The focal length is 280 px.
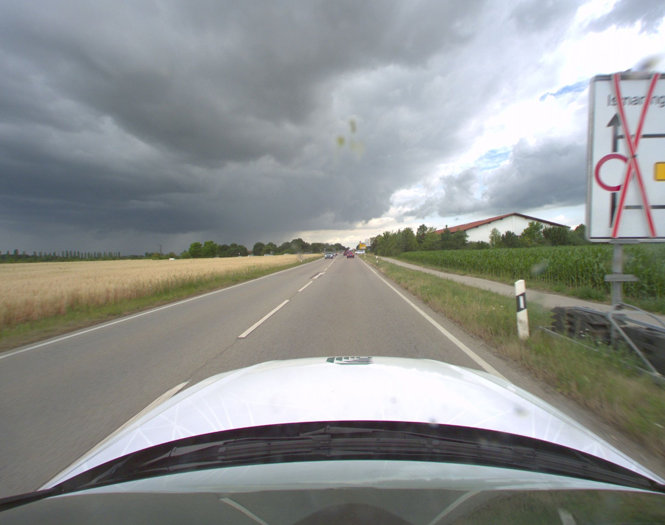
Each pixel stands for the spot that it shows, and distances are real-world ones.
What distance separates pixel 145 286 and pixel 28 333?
533cm

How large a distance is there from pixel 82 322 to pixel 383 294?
8420mm

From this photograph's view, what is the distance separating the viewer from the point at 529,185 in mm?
3698

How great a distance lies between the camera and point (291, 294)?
34.7 feet

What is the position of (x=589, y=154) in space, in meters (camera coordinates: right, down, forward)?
(3.21, -1.32, 3.29)

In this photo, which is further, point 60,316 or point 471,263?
point 471,263

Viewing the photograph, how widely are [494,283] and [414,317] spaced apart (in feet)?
31.5

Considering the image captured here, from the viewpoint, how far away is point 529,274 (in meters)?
14.1

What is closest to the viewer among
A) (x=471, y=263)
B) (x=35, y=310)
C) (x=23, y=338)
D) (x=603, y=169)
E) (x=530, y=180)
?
(x=603, y=169)

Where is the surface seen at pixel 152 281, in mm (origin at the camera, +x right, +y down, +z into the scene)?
(-7367, 766, 11996)

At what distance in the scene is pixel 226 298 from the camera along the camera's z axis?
10.4 m

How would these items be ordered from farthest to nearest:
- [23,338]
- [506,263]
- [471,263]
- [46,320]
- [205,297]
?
[471,263] > [506,263] > [205,297] > [46,320] > [23,338]

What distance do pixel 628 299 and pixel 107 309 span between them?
51.0 feet

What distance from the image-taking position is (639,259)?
8802 mm

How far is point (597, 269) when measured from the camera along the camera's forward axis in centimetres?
1011

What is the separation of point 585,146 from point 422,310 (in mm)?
4783

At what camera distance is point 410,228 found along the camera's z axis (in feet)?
200

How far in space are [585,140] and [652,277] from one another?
27.6ft

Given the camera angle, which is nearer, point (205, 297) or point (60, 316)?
point (60, 316)

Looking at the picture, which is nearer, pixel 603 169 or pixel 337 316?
pixel 603 169

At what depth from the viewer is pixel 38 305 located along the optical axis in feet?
25.2

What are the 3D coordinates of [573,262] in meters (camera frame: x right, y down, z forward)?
(9.96, 0.02, 11.13)

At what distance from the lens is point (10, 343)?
562 centimetres
